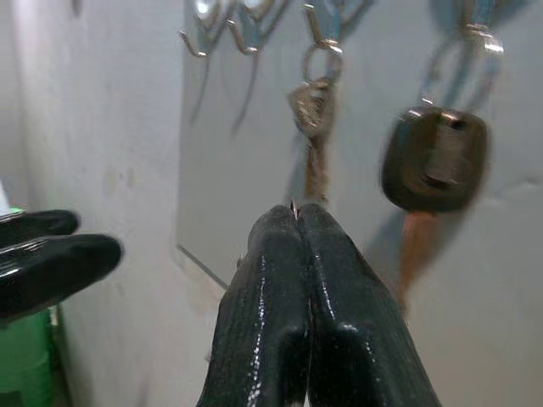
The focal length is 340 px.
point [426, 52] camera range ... 125 mm.
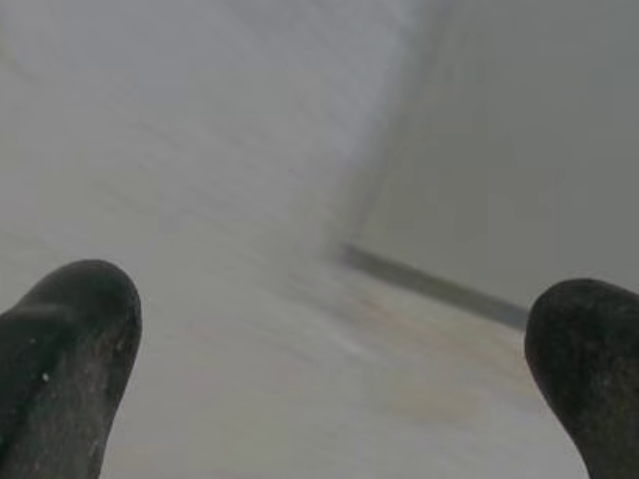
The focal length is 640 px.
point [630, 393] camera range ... 77 mm.
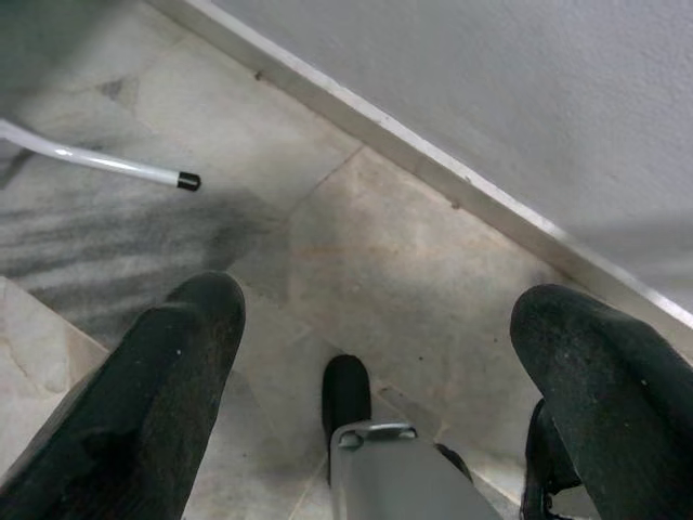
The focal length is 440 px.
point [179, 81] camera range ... 735 mm.
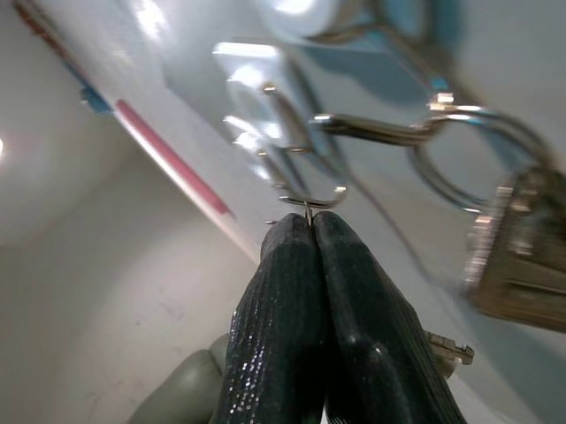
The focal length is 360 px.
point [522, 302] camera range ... 73 mm.
